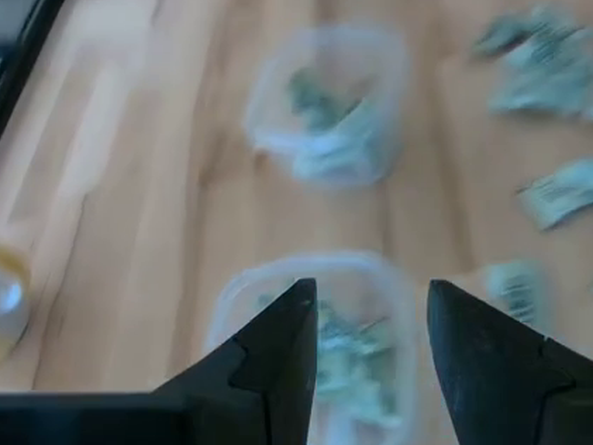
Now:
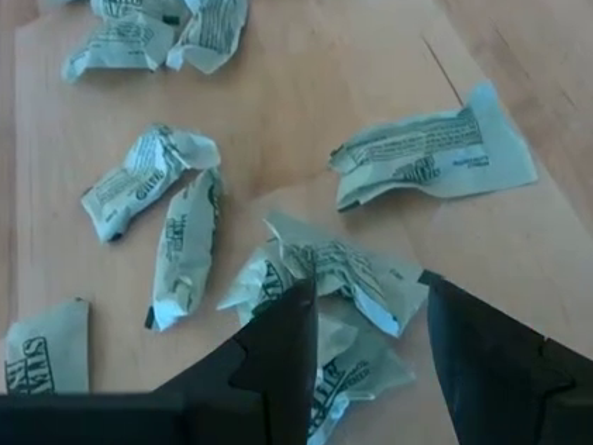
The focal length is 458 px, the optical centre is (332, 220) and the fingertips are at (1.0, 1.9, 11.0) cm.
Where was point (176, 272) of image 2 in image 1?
out of view
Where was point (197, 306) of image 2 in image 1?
out of view
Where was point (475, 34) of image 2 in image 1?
out of view
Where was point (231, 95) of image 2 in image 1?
out of view
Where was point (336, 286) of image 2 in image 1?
out of view
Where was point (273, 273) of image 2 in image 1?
out of view
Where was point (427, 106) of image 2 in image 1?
out of view
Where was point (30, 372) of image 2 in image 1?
[513, 297]
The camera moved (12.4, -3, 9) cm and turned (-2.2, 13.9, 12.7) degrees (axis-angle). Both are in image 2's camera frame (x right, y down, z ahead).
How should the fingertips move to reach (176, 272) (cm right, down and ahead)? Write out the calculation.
In image 1: out of view, so can't triangulate
Estimated depth ≈ 13.1 cm
Right of the camera = (x - centre x) × depth / focal length = (176 - 332) × 13.1 / 458 = -4.5 cm
Down from the camera = (y - centre y) × depth / focal length = (272 - 220) × 13.1 / 458 = 1.5 cm
Offset = (right, down, depth) - fingertips = (-4.5, 1.5, 13.1) - (1.0, 1.9, 11.0) = (-5.5, -0.4, 2.1) cm
Between the fingers? no
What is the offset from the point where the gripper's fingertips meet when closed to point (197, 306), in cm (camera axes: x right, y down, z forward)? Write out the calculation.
In image 1: out of view, so can't triangulate
Estimated depth ≈ 13.0 cm
Right of the camera = (x - centre x) × depth / focal length = (197 - 332) × 13.0 / 458 = -3.8 cm
Down from the camera = (y - centre y) × depth / focal length = (306 - 220) × 13.0 / 458 = 2.4 cm
Offset = (right, down, depth) - fingertips = (-3.8, 2.4, 13.0) - (1.0, 1.9, 11.0) = (-4.8, 0.5, 2.0) cm
Between the fingers? no
